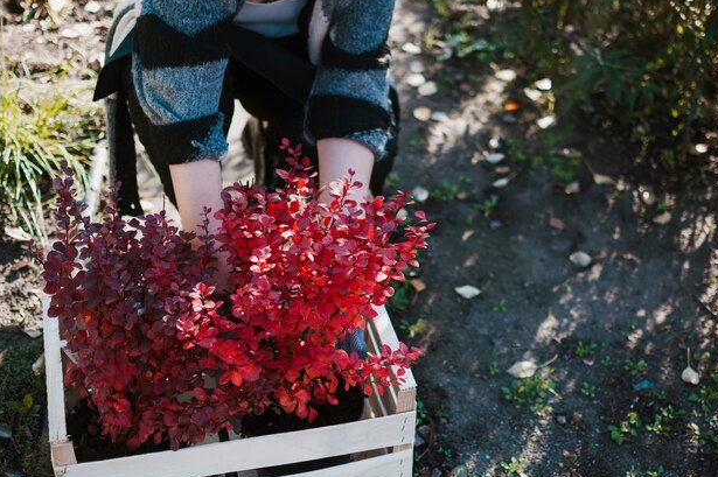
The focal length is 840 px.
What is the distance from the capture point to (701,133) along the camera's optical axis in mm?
3309

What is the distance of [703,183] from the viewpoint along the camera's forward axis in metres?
3.15

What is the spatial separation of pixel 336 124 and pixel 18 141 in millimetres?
1154

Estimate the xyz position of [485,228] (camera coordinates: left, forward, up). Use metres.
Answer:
(-0.45, 3.01, 0.04)

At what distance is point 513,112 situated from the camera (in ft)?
11.4

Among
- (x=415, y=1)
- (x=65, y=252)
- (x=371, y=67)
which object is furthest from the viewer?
(x=415, y=1)

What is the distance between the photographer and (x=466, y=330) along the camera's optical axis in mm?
2676

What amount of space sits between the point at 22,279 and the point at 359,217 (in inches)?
48.7

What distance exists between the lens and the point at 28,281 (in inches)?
99.2

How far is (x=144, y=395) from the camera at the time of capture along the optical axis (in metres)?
1.72

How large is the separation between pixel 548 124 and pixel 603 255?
0.70 metres

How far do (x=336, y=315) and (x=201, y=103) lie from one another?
0.63 metres

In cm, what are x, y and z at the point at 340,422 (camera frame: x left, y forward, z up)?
(4, 196, -43)

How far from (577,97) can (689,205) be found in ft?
1.88

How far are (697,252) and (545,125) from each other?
2.66 ft

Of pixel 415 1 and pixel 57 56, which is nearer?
pixel 57 56

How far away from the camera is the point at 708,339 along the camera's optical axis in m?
2.68

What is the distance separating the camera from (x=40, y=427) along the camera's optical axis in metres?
2.17

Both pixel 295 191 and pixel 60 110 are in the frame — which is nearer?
pixel 295 191

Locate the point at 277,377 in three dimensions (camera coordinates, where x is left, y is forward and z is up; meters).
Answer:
(0.17, 1.71, -0.28)

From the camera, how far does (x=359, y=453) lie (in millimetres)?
2086

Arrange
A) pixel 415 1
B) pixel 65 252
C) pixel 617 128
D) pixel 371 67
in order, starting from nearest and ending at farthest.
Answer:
pixel 65 252 < pixel 371 67 < pixel 617 128 < pixel 415 1

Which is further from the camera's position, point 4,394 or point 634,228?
point 634,228
